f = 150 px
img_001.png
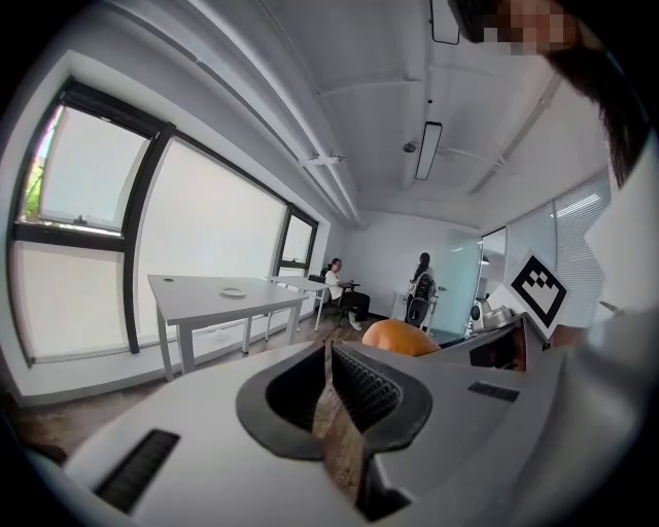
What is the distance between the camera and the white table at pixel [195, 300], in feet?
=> 1.8 feet.
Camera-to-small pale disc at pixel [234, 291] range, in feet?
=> 2.6 feet.
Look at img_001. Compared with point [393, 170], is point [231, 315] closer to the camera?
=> Yes.
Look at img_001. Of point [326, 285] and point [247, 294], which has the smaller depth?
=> Point [247, 294].
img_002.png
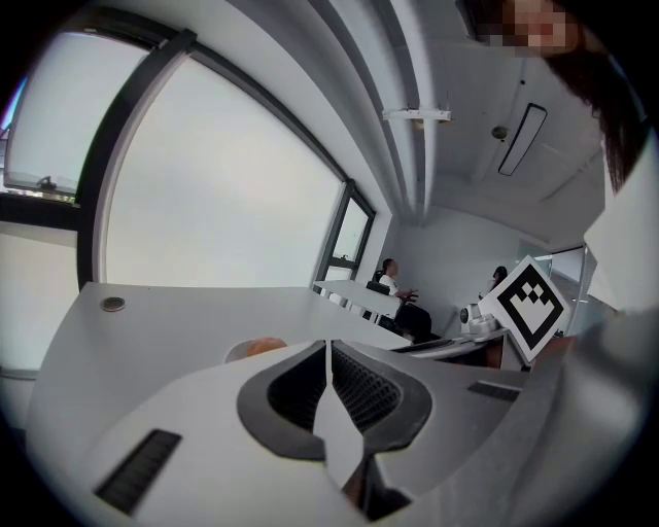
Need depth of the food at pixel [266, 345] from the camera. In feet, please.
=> 0.8 feet.
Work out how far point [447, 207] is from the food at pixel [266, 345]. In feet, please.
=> 10.9 feet.
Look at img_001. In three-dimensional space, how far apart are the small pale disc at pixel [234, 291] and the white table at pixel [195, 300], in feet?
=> 0.8 feet.
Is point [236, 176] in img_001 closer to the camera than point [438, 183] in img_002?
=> Yes.
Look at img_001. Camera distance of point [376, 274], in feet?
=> 10.8 feet.
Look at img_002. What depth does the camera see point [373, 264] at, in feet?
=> 7.2 feet.
